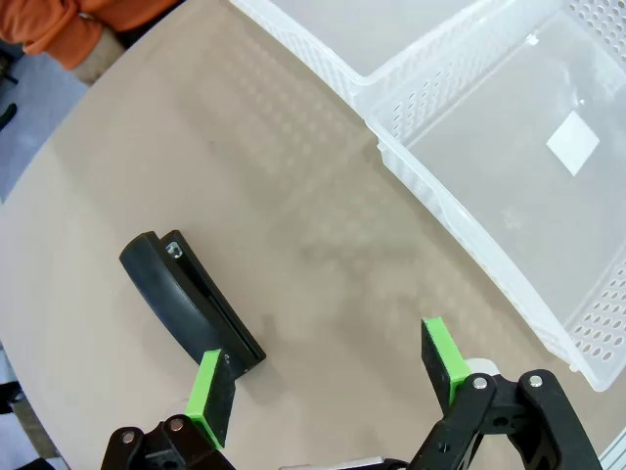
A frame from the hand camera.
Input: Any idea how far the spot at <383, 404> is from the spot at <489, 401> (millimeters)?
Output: 169
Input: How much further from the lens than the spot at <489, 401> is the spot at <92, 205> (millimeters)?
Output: 203
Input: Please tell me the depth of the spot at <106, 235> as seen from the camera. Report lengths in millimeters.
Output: 275
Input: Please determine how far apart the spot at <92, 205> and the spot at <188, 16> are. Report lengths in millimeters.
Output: 208
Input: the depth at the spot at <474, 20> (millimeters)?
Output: 171
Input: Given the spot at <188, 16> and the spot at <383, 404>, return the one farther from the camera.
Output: spot at <188, 16>
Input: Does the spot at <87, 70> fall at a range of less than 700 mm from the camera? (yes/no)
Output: Yes.
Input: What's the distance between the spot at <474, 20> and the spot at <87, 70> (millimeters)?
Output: 481
